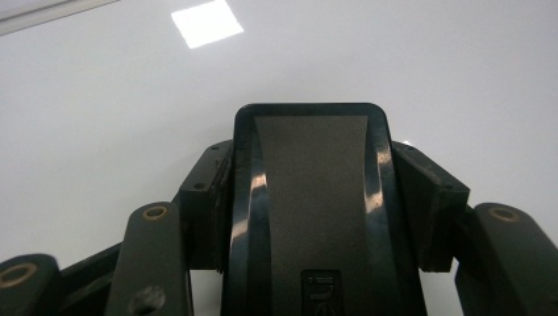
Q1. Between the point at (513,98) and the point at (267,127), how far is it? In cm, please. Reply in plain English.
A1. Estimated: 15.4cm.

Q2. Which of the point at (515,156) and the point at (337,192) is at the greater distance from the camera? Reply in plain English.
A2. The point at (515,156), I'd say.

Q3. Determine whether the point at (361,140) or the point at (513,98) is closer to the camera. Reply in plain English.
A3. The nearer one is the point at (361,140).

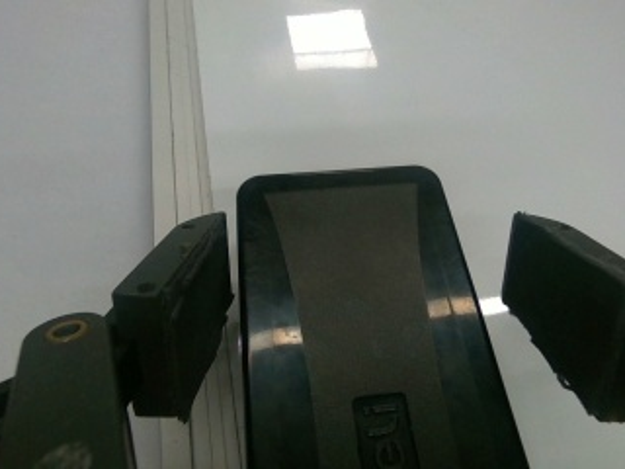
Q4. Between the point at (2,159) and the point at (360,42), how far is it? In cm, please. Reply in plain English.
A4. Estimated: 13.5cm.

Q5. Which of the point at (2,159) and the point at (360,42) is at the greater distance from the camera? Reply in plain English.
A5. The point at (360,42), I'd say.

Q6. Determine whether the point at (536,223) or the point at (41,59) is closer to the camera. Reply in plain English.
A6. The nearer one is the point at (536,223).

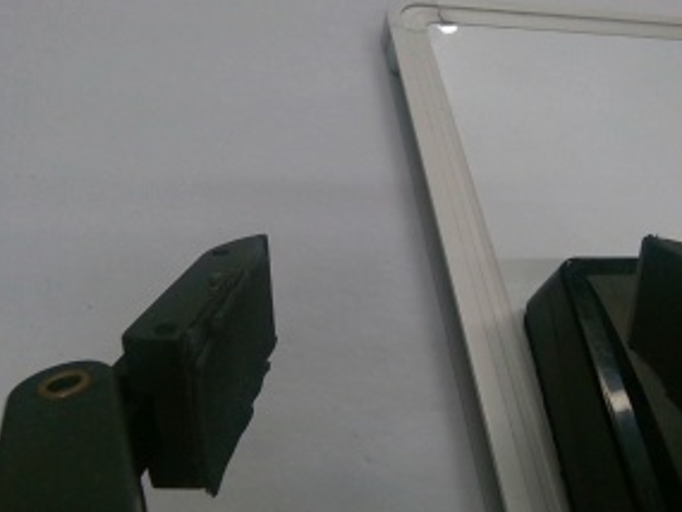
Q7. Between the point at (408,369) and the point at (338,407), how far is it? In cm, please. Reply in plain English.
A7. Estimated: 2.2cm.

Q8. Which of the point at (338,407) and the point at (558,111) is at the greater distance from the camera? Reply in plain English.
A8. The point at (558,111), I'd say.

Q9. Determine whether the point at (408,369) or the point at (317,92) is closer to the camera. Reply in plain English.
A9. The nearer one is the point at (408,369).

